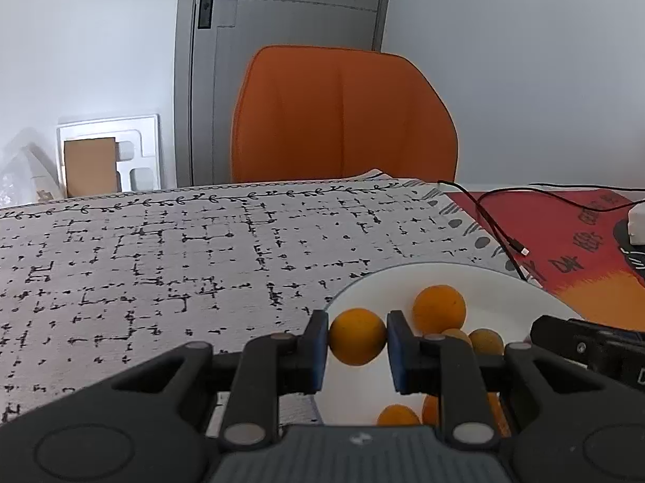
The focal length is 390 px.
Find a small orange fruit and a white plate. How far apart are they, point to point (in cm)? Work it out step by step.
Small orange fruit: pixel (357, 335), depth ≈ 12.8 cm
White plate: pixel (500, 292), depth ≈ 28.6 cm
Offset across the image ≈ 11.0 cm
Depth offset = 28.6 - 12.8 = 15.8 cm
Straight-line distance = √(offset across the image² + depth offset²) = √(11.0² + 15.8²) = 19.3 cm
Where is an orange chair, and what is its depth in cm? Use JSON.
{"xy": [343, 113], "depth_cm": 75.9}
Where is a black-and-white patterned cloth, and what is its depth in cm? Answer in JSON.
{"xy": [154, 265], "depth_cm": 29.7}
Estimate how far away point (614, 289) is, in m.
0.375
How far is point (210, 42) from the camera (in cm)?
134.7
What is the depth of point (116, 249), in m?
0.308
